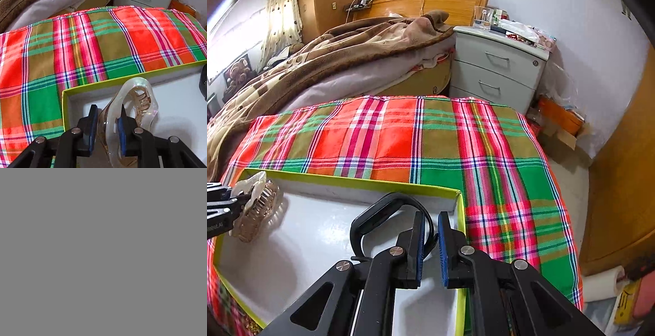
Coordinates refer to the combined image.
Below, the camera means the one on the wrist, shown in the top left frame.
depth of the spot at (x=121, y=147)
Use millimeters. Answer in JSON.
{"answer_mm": 70}
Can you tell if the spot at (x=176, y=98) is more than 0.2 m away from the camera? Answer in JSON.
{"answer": false}
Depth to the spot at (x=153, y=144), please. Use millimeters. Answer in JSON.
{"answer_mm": 63}
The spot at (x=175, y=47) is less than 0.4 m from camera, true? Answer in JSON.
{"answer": true}
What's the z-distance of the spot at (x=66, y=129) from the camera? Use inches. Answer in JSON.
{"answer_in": 3.6}
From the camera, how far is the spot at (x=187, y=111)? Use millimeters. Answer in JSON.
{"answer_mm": 133}
